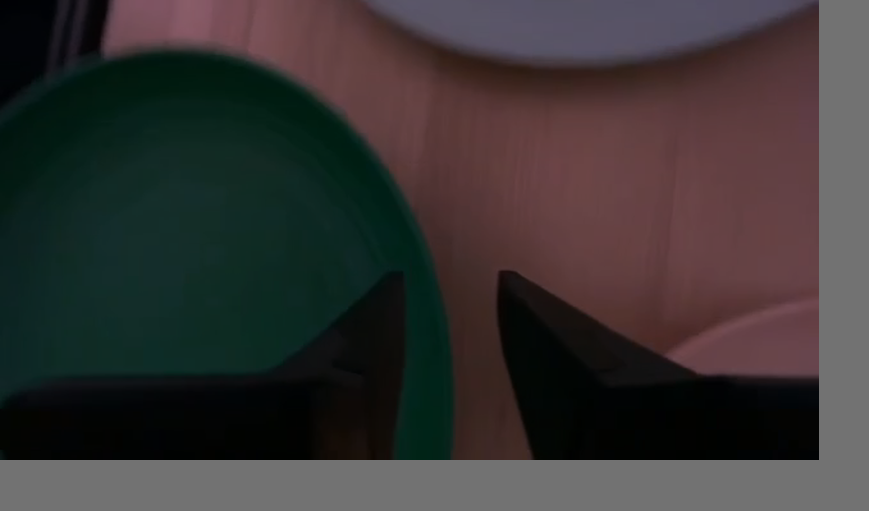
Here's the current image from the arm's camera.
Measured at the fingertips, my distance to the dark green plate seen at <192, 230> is 4 inches.
